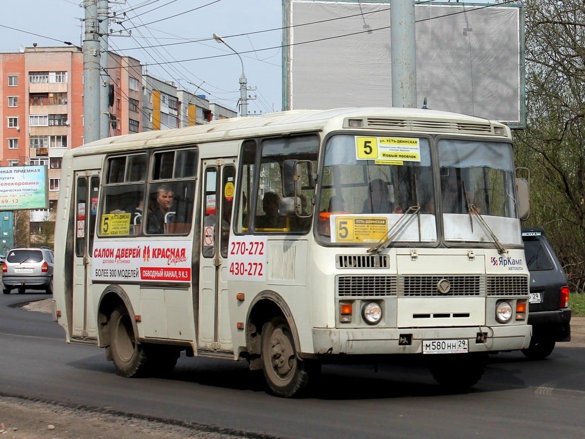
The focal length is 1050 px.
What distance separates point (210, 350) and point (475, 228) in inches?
124

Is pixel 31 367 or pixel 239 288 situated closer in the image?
pixel 239 288

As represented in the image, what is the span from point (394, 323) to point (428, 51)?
63.0 ft

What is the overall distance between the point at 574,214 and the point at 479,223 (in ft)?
57.4

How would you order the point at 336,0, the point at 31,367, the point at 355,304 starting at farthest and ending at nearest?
the point at 336,0, the point at 31,367, the point at 355,304

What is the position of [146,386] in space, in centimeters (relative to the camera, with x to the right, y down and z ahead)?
(-165, 188, 1189)

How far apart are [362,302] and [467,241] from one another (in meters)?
1.27

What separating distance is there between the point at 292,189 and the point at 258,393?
236 cm

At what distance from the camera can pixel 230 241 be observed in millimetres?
10938

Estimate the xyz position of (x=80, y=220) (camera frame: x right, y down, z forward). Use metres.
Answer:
(-2.77, 0.01, 13.71)

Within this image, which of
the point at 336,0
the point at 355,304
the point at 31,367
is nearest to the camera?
the point at 355,304

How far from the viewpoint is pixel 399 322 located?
9559mm

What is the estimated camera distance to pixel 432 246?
979cm

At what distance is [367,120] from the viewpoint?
32.4ft

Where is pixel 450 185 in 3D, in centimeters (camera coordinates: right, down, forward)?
(153, -33, 1009)

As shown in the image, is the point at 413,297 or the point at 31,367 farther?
the point at 31,367

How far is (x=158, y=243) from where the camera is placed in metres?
12.1

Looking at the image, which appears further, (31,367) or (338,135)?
(31,367)

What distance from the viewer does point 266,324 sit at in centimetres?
1036

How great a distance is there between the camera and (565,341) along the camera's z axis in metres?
13.4

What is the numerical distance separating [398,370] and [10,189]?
59700 millimetres

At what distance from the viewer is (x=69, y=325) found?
1378 cm

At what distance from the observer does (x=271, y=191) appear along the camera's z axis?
34.2 ft
